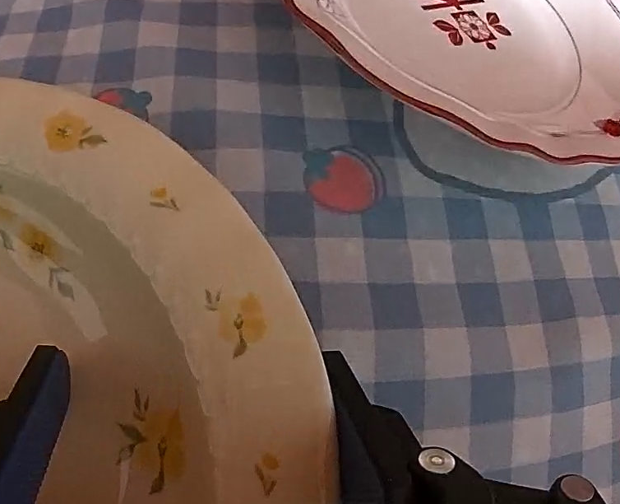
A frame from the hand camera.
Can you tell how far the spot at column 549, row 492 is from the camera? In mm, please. 78 mm
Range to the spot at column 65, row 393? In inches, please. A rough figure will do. 4 in
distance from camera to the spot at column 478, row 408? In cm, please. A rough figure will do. 14 cm
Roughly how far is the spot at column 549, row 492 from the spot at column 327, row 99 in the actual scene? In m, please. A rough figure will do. 0.14 m
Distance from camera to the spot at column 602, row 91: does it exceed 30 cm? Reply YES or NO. NO
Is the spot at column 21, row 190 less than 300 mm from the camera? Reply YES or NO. YES
